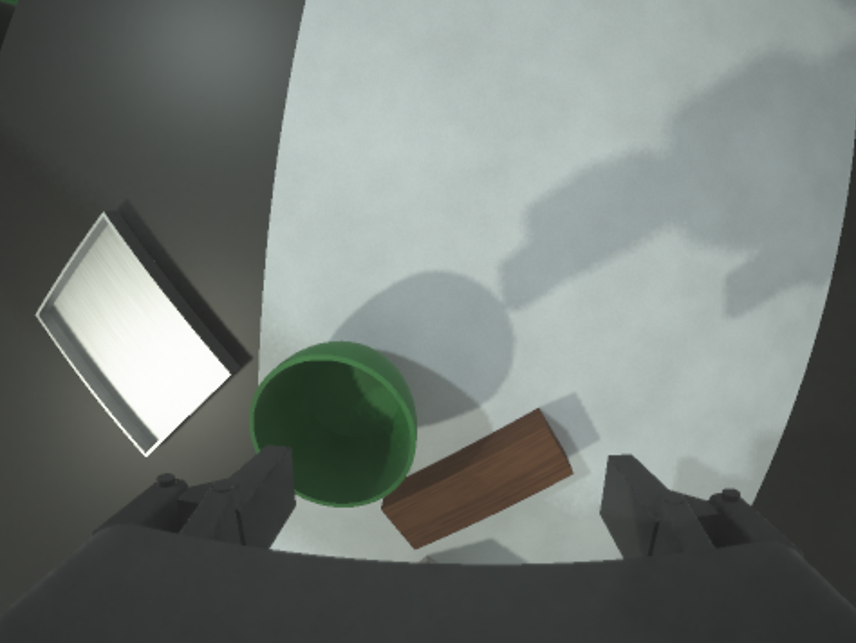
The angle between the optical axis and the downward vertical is 15°.
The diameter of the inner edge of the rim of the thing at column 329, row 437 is 5.9 centimetres.
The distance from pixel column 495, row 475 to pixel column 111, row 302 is 20.1 centimetres.
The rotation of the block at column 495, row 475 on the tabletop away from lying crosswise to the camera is 32°.
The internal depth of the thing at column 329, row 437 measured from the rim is 4.0 centimetres.
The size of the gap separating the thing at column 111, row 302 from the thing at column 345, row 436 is 2.9 centimetres.
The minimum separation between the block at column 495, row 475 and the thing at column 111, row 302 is 8.9 centimetres.
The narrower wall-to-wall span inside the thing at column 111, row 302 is 7.4 centimetres.
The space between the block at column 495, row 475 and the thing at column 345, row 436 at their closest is 2.2 centimetres.
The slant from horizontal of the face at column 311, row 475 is 84°.
